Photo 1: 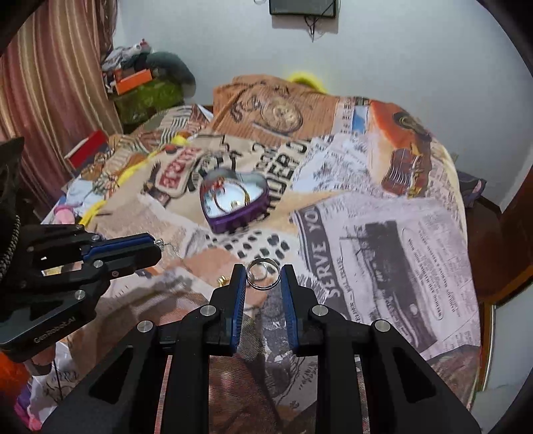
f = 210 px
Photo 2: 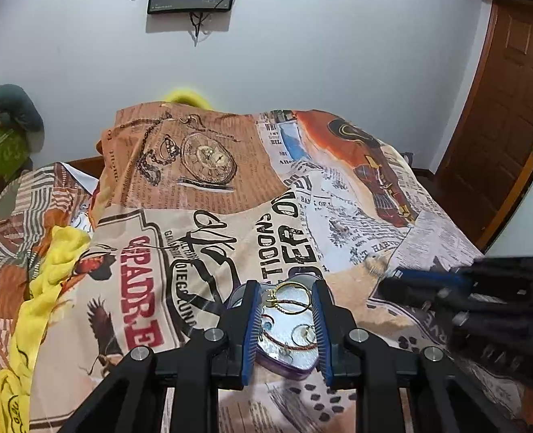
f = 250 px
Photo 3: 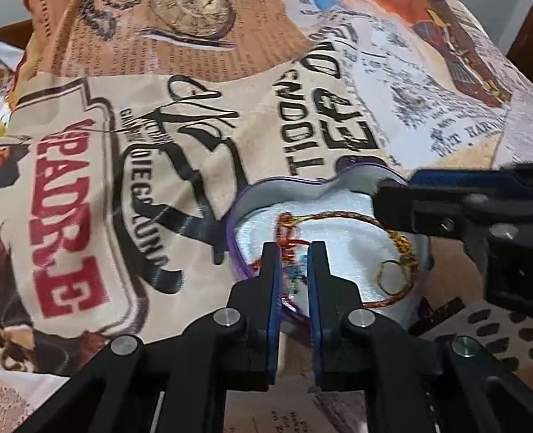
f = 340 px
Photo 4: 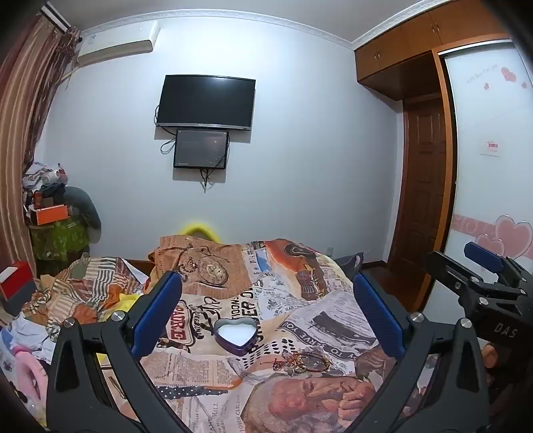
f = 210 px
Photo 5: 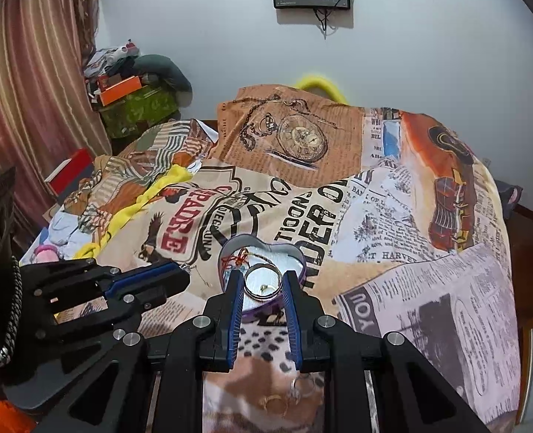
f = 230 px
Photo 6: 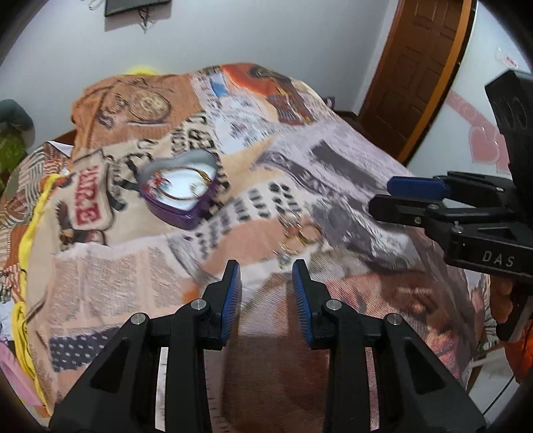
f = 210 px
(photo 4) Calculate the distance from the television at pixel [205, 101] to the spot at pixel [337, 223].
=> 153.8 centimeters
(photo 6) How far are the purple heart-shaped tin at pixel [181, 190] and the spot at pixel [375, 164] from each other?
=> 30.0 centimeters
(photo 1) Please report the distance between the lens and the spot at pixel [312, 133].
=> 52.6 centimeters
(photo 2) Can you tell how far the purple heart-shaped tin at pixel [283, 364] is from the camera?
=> 17.5 centimeters
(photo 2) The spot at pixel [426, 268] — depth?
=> 25.7 centimeters
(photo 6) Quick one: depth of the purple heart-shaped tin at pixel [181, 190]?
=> 21.3 centimeters
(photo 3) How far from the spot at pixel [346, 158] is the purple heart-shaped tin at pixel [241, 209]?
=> 8.9 centimeters
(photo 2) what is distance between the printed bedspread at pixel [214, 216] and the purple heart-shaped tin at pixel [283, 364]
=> 29.4 centimeters
